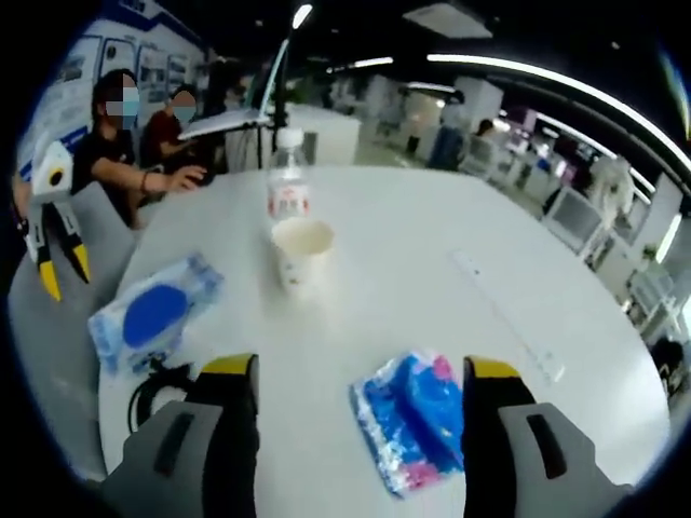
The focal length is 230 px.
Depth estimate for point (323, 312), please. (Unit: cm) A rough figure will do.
26 centimeters.
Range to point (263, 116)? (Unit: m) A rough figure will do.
0.50 meters.
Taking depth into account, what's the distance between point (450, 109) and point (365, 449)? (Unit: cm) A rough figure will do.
380 centimeters.
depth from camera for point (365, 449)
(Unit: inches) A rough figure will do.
6 inches.
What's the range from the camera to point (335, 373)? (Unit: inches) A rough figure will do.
8 inches.
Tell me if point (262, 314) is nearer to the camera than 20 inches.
Yes.
